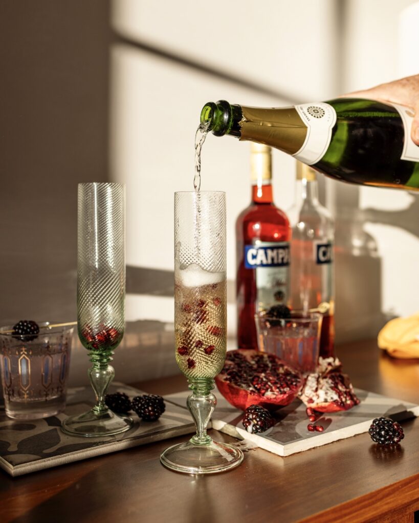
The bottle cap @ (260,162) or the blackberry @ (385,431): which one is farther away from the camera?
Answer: bottle cap
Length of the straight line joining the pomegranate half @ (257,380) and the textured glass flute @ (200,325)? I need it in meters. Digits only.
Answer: 0.142
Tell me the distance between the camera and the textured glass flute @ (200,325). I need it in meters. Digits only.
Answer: 0.854
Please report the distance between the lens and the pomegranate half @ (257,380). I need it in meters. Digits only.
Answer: 0.969
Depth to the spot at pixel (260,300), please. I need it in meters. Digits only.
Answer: 1.128
